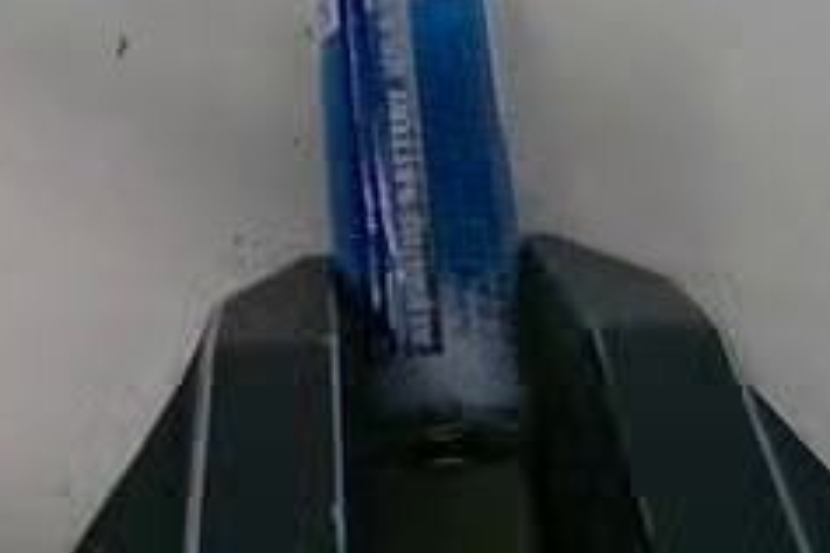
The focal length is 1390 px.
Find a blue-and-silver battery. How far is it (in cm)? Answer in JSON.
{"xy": [415, 120], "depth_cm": 9.9}
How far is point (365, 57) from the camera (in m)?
0.102
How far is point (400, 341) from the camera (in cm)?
9.1
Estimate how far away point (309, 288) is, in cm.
9.3
